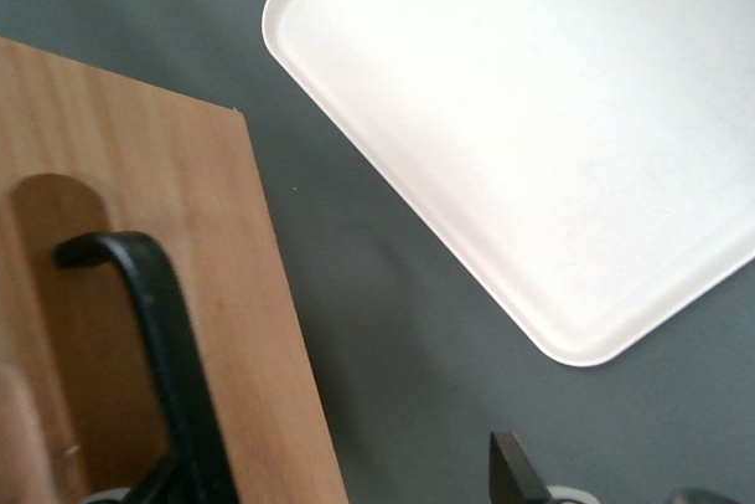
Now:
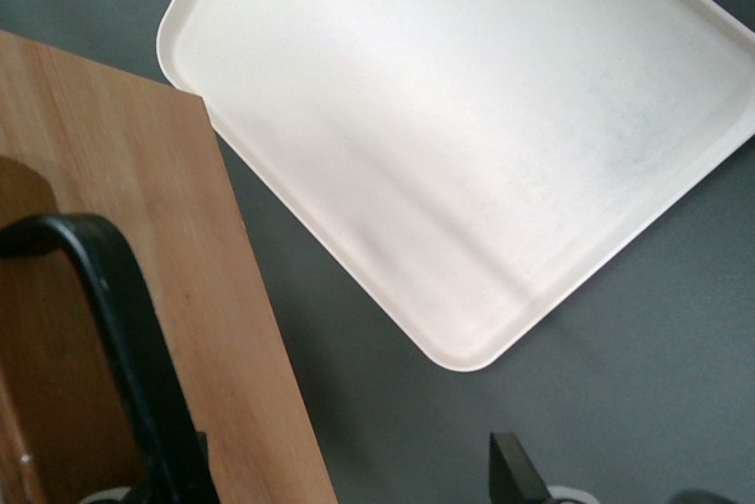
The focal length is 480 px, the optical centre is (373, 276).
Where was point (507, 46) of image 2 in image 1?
[652, 25]
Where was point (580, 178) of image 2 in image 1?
[726, 166]
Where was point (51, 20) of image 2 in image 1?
out of view
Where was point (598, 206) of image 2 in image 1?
[745, 197]
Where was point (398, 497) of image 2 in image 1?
hidden
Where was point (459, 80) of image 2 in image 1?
[594, 60]
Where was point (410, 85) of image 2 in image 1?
[538, 64]
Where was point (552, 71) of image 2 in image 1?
[703, 51]
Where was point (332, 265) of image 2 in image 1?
[437, 250]
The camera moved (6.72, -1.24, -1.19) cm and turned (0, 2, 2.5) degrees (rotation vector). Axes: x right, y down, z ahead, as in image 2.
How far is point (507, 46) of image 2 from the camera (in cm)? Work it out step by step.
In image 1: (652, 25)
Lens distortion: small
With the camera's turn undone = (652, 25) rotated by (0, -2, -2.5) degrees = (619, 18)
Parallax in x = 619 - 507 = 112 px
Pixels from centre = 619 - 373 = 246 px
Depth = (focal length · move right - pixels from centre · move ahead) / parallax = (480 · 6.72 - 246 · (-1.19)) / 112 = (3225.6 - (-292.74)) / 112 = 3518.34 / 112 = 31.4 cm
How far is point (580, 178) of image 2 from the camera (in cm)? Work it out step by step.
In image 1: (726, 166)
Lens distortion: small
With the camera's turn undone = (726, 166) rotated by (0, -2, -2.5) degrees = (696, 154)
Parallax in x = 696 - 580 = 116 px
Pixels from centre = 696 - 373 = 323 px
Depth = (focal length · move right - pixels from centre · move ahead) / parallax = (480 · 6.72 - 323 · (-1.19)) / 116 = (3225.6 - (-384.37)) / 116 = 3609.97 / 116 = 31.1 cm
